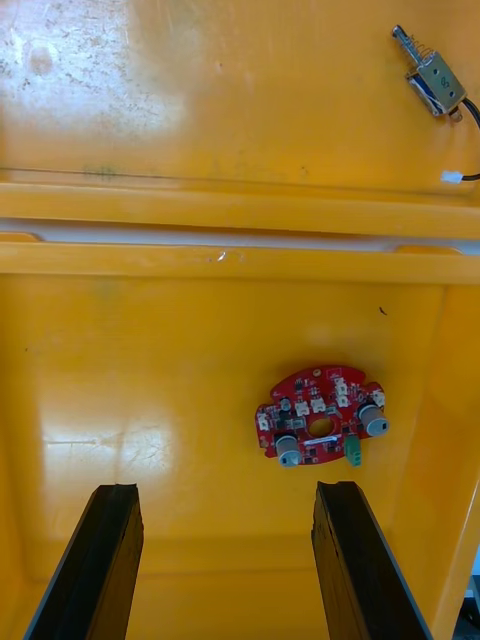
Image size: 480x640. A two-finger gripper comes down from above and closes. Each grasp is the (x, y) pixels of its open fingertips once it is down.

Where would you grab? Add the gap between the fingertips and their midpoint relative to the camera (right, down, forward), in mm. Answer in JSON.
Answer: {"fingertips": [[260, 380], [386, 383]], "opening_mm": 90, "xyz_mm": [65, 50, 272]}

